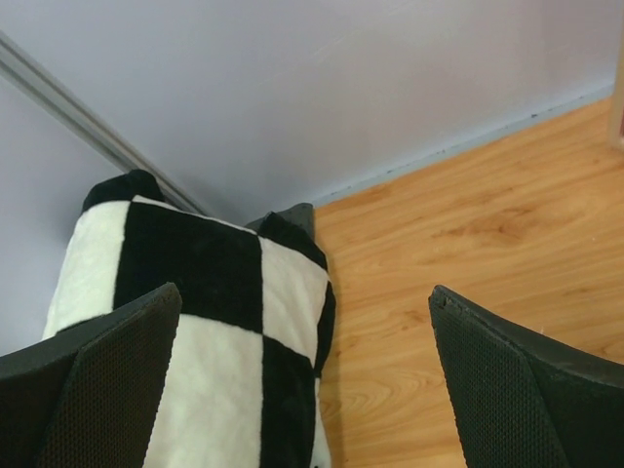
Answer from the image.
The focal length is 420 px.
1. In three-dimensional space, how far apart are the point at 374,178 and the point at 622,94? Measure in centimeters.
34.7 centimeters
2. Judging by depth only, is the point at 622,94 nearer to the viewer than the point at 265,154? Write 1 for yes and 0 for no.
1
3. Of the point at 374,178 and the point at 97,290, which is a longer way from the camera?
the point at 374,178
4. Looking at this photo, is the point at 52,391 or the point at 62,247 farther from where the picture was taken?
the point at 62,247
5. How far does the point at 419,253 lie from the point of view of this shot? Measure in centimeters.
58.7 centimeters
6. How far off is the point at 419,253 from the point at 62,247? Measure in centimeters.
46.5 centimeters
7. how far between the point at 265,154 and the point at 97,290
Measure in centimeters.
34.5 centimeters
